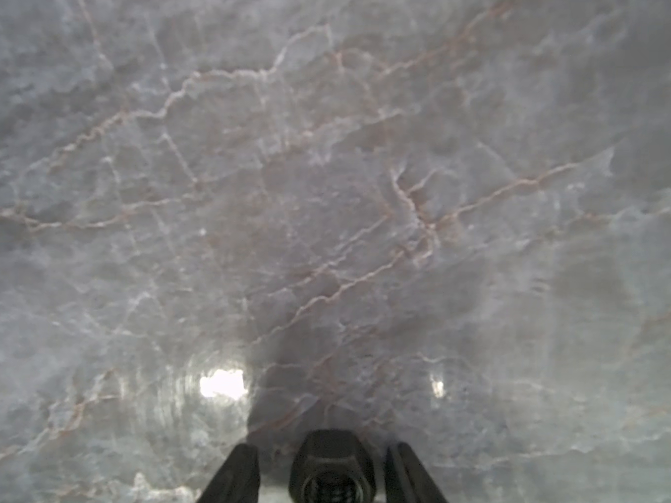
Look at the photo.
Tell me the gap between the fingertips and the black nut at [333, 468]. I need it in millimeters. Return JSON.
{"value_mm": 16}
